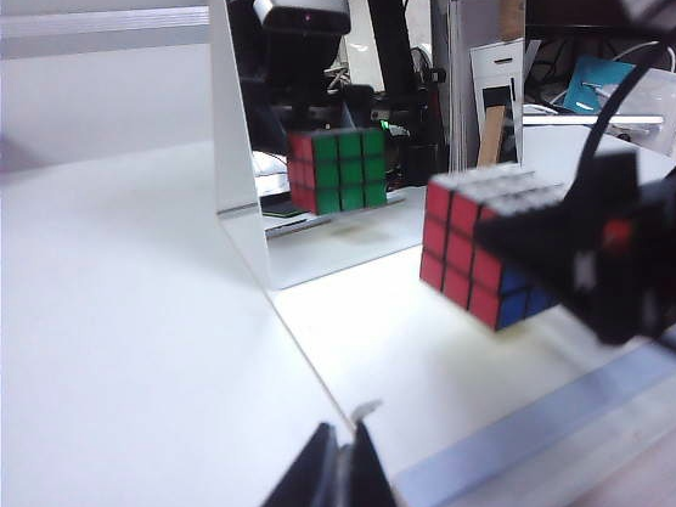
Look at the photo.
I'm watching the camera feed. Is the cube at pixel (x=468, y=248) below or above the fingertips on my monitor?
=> The cube at pixel (x=468, y=248) appears above the fingertips in the 2D image.
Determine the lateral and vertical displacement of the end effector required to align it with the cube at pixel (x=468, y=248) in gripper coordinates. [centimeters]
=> Move 4.0 centimeters right and 5.7 centimeters down.
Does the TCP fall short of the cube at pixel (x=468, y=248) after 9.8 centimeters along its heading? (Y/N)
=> Y
